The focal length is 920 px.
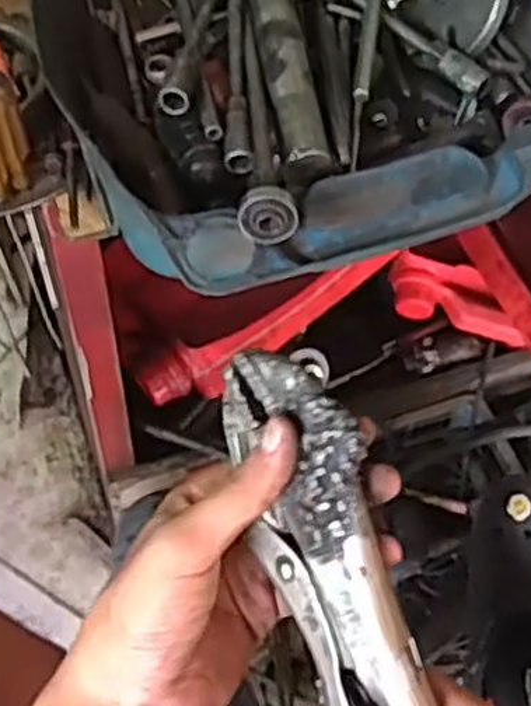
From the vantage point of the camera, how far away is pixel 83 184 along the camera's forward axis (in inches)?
22.95

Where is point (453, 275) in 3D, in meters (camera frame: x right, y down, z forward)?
(0.214, -0.089, 1.033)

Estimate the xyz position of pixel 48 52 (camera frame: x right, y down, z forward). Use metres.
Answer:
(-0.139, -0.192, 0.578)

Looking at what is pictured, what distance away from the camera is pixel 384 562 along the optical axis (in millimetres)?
353

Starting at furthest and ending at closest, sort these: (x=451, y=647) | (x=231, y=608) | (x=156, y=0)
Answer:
(x=451, y=647)
(x=156, y=0)
(x=231, y=608)

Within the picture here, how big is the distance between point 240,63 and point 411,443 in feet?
1.87

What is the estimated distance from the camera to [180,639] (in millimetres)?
351

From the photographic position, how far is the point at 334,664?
1.196ft

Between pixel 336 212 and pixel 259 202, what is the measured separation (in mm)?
72

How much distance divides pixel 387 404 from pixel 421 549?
0.19 m

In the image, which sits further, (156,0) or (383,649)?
(156,0)

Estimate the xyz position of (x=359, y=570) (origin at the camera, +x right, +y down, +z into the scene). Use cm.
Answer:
(3.5, 8.1, 34.9)

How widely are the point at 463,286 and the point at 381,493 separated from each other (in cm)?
70.4

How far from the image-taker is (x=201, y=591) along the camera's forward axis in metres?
0.35

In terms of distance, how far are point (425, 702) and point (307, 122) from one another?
328mm

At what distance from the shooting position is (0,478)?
117.2cm

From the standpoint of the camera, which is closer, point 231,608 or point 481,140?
point 231,608

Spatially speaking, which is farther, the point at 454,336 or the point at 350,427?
the point at 454,336

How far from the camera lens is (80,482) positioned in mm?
1166

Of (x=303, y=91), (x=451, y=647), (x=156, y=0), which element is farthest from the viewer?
(x=451, y=647)

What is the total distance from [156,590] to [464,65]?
413mm

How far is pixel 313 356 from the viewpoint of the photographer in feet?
3.30

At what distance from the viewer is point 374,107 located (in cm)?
59.7
